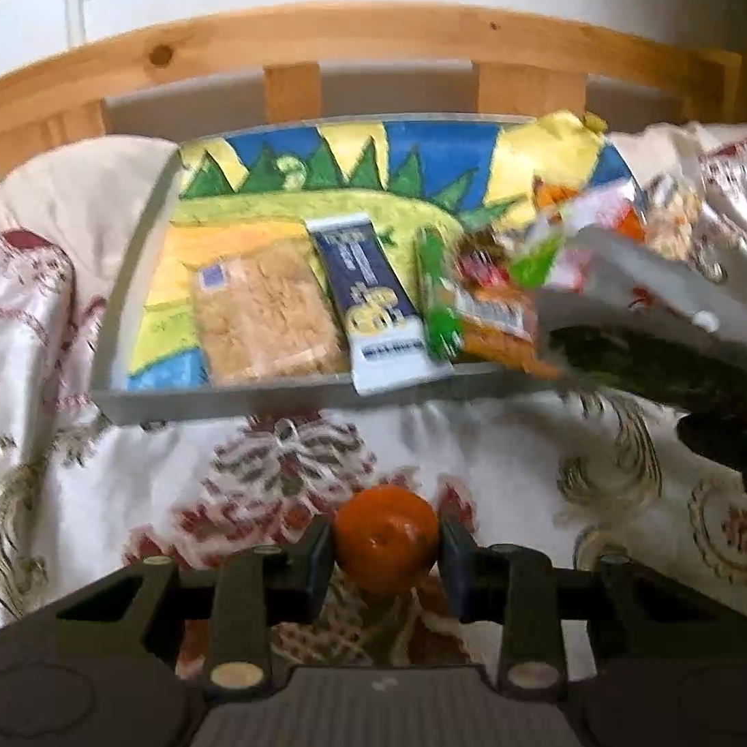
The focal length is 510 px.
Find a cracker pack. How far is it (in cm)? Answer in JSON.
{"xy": [264, 324], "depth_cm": 26.8}
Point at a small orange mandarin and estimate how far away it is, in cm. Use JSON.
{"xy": [386, 537], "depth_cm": 13.8}
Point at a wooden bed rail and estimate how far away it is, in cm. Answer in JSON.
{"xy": [315, 48], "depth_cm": 33.6}
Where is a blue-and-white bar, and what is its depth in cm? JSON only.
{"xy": [376, 304], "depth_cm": 25.8}
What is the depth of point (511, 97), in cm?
39.7
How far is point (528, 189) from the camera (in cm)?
36.1
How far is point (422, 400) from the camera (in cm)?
25.6
